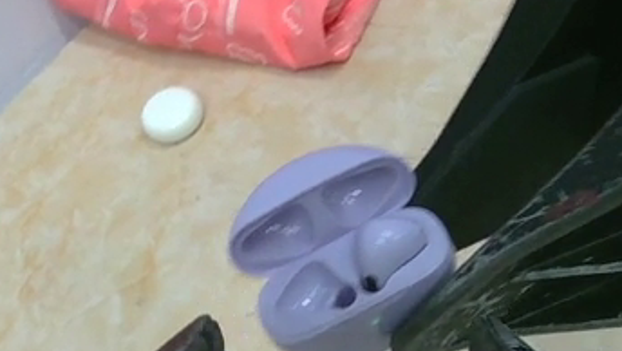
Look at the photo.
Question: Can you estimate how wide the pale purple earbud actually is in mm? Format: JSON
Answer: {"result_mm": 16}

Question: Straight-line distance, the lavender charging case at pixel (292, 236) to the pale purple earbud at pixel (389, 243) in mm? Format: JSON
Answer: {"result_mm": 23}

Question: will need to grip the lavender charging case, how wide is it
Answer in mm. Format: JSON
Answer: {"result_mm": 44}

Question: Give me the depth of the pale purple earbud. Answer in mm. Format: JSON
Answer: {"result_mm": 160}

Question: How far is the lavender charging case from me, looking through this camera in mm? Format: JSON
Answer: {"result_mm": 165}

